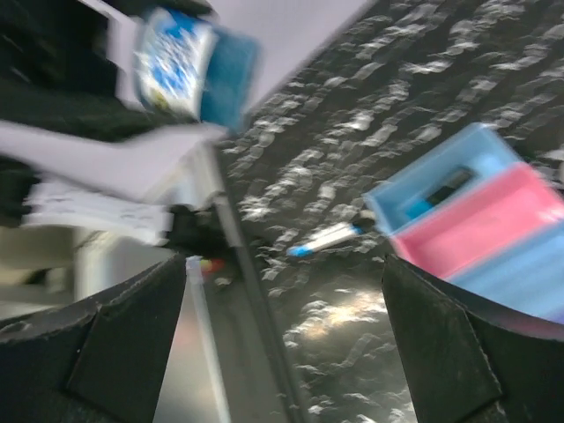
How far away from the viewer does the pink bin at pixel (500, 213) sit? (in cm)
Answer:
43.8
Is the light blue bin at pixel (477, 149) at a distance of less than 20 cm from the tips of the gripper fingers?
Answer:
no
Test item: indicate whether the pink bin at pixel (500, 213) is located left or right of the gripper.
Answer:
right
